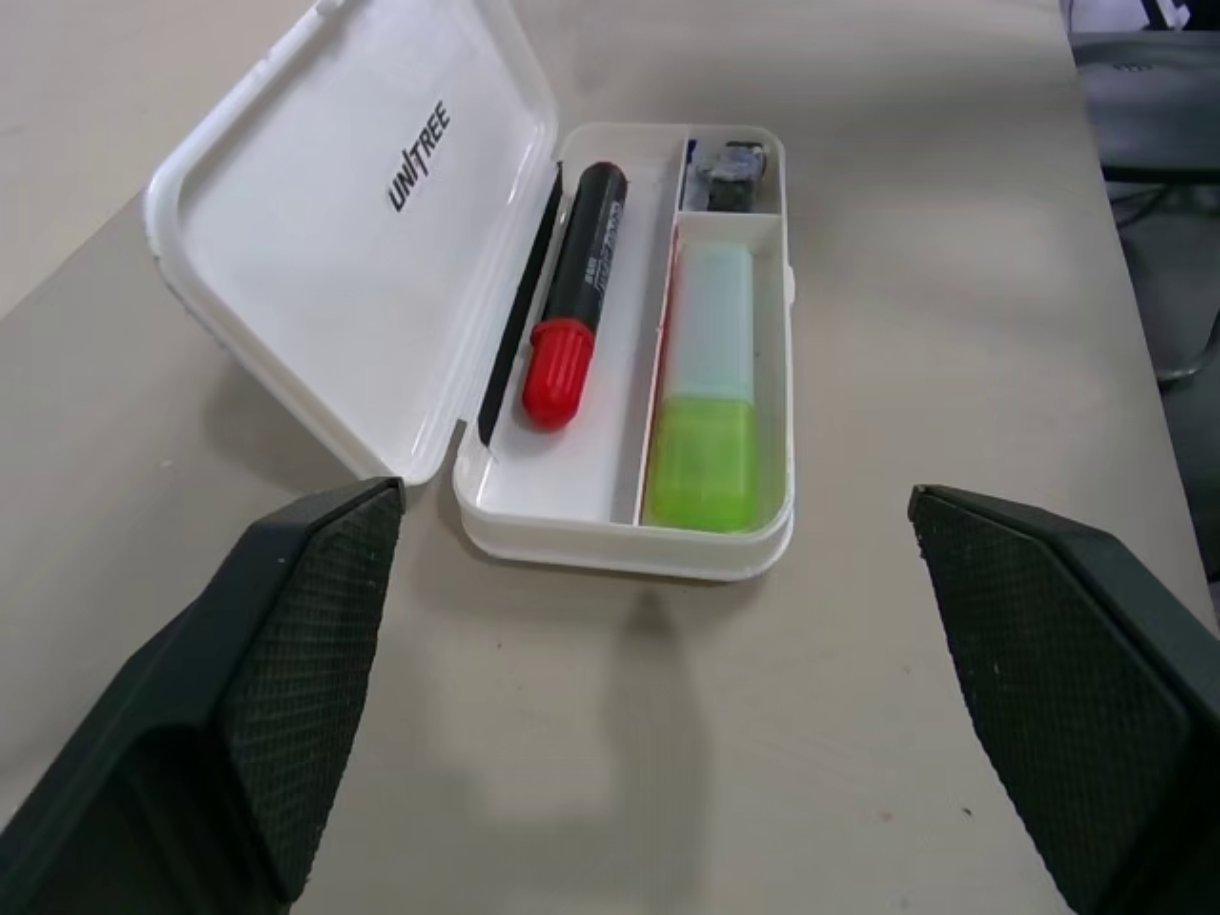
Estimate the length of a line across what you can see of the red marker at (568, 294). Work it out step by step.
True size ~ 1.6 cm
Endpoints: (550, 290), (601, 301)
Size in the image = sqrt((601 - 550)**2 + (301 - 290)**2) = 52 px
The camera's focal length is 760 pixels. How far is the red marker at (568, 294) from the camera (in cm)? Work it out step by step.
Depth = focal length * true size / size in the image = 760 * 1.6 / 52 = 23.4 cm
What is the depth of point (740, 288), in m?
0.234
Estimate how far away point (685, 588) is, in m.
0.189
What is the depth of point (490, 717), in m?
0.173
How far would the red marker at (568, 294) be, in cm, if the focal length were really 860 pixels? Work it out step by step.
Depth = focal length * true size / size in the image = 860 * 1.6 / 52 = 26.5 cm
